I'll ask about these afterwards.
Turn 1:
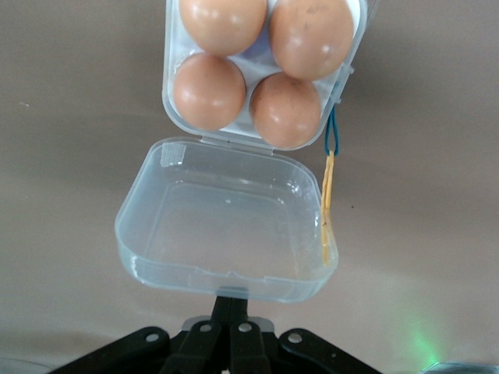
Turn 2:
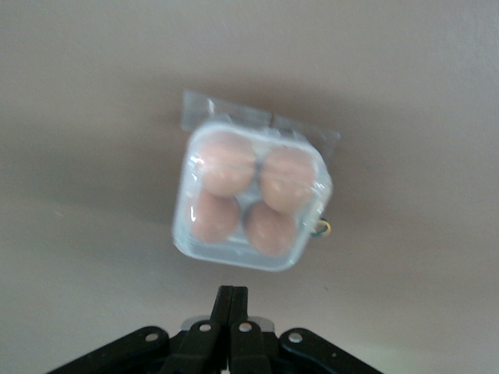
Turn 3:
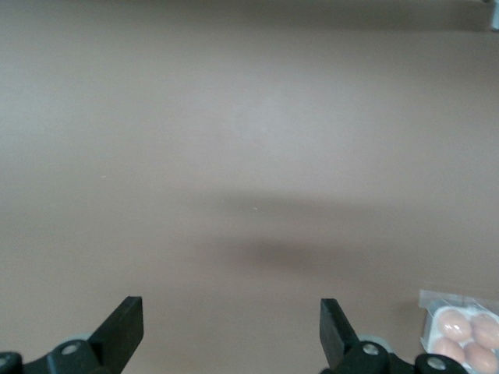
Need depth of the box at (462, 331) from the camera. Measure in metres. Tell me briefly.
0.449 meters from the camera.

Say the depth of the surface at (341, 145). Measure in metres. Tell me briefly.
Looks like 0.485 meters.

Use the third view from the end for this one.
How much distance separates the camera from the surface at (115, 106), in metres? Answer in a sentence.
It's 0.218 meters away.

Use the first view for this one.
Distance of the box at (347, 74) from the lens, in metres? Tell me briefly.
About 0.176 meters from the camera.

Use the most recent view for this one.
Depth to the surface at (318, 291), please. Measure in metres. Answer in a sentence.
It's 0.515 meters away.

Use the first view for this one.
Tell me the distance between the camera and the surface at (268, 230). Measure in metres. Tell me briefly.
Somewhere near 0.206 meters.

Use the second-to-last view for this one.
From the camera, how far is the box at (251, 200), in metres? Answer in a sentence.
The camera is 0.240 meters from the box at (251, 200).

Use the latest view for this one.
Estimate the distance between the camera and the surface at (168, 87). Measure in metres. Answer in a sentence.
That's 0.501 meters.

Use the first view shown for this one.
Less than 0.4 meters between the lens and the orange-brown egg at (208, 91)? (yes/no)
yes

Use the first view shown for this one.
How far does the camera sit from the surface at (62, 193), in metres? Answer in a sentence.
I'd estimate 0.268 meters.

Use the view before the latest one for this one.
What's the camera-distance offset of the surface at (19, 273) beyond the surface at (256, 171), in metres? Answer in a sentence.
The surface at (19, 273) sits 0.081 meters further back.

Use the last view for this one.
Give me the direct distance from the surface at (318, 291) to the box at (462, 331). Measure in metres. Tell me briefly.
Around 0.215 meters.

